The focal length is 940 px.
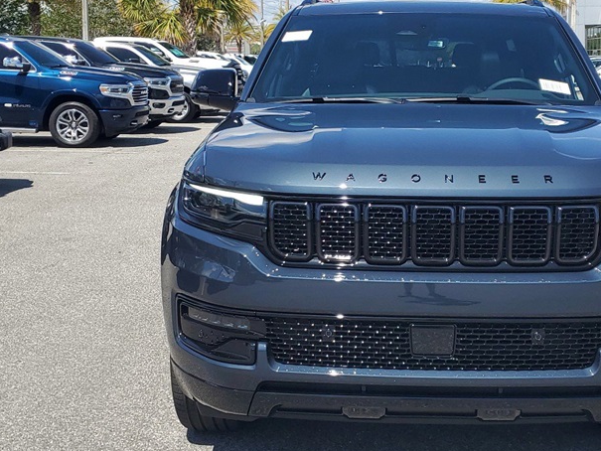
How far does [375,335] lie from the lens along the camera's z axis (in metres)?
3.07

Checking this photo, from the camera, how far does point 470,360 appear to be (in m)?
3.06

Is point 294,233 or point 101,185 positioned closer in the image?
point 294,233

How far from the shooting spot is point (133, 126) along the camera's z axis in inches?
657

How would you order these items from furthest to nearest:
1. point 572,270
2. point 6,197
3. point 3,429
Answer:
point 6,197
point 3,429
point 572,270

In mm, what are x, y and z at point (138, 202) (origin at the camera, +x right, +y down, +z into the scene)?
(-1740, -256, 10372)

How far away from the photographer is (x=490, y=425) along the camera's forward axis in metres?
3.33

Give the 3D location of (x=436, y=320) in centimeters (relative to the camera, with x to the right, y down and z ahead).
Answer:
(44, 31, 302)

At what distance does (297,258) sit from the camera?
312 cm

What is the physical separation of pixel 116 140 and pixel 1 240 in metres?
10.1

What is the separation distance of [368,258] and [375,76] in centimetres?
160

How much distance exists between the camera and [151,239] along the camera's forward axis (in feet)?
27.0

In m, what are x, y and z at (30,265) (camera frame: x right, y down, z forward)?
(-2.02, 0.30, 7.31)

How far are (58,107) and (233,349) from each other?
1397 centimetres

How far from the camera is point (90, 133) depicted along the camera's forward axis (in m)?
16.4

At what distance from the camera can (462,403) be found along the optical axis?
306cm

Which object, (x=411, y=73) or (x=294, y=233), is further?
(x=411, y=73)

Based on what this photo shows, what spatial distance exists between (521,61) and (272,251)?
2.01 metres

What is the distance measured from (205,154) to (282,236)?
511mm

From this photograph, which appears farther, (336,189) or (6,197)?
(6,197)

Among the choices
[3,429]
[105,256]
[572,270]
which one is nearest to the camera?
[572,270]

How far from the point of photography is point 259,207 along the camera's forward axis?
3.15m

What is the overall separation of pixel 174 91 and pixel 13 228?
38.8 feet
